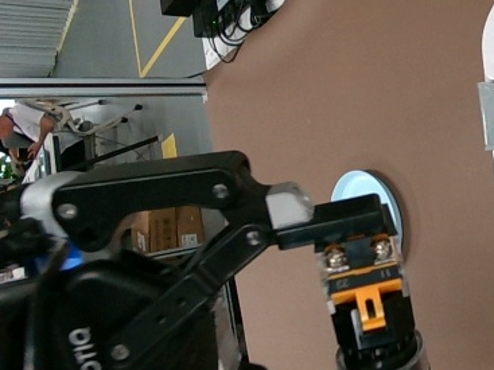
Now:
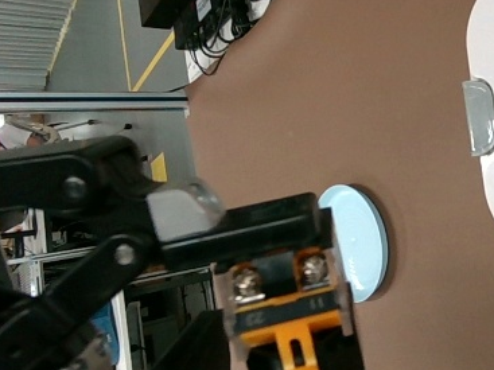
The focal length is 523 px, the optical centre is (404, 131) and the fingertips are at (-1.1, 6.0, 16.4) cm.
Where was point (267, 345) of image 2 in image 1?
[348, 302]
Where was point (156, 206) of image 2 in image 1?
[272, 204]
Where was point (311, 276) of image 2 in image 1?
[380, 255]
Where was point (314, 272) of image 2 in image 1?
[383, 251]
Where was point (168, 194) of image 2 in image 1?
[280, 196]
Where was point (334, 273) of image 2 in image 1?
[396, 252]
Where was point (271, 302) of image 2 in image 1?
[353, 272]
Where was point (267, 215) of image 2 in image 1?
[349, 211]
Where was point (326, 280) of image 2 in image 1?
[391, 257]
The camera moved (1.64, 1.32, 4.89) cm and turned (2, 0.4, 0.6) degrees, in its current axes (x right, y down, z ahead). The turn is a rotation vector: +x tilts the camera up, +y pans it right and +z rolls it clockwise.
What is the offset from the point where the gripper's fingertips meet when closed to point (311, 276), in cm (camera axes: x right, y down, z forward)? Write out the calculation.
Match in image 1: (380, 255)
Lens distortion: small
Without the rotation = (380, 255) rotated by (-2, -0.4, -0.6) degrees = (378, 275)
Disparity in x = 378 - 311 = 67 px
Pixels from centre = 378 - 404 = -26 px
Depth = (focal length * move right - pixels from centre * move ahead) / disparity = (523 * 1.64 - (-26) * 4.89) / 67 = (857.72 - (-127.14)) / 67 = 984.86 / 67 = 14.7 cm
Right of the camera = (x - centre x) * depth / focal length = (311 - 404) * 14.7 / 523 = -2.6 cm
Down from the camera = (y - centre y) * depth / focal length = (276 - 131) * 14.7 / 523 = 4.1 cm
Offset = (right, down, depth) - fingertips = (-2.6, 4.1, 14.7) - (-1.1, 6.0, 16.4) = (-1.5, -1.9, -1.7) cm
Between the fingers? no
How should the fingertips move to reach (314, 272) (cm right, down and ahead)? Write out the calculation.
Match in image 1: (383, 251)
Lens distortion: small
Without the rotation = (383, 251) rotated by (-2, -0.4, -0.6) degrees = (381, 271)
Disparity in x = 381 - 314 = 67 px
Pixels from centre = 381 - 404 = -23 px
Depth = (focal length * move right - pixels from centre * move ahead) / disparity = (523 * 1.64 - (-23) * 4.89) / 67 = (857.72 - (-112.47)) / 67 = 970.19 / 67 = 14.5 cm
Right of the camera = (x - centre x) * depth / focal length = (314 - 404) * 14.5 / 523 = -2.5 cm
Down from the camera = (y - centre y) * depth / focal length = (272 - 131) * 14.5 / 523 = 3.9 cm
Offset = (right, down, depth) - fingertips = (-2.5, 3.9, 14.5) - (-1.1, 6.0, 16.4) = (-1.4, -2.1, -1.9) cm
Between the fingers? no
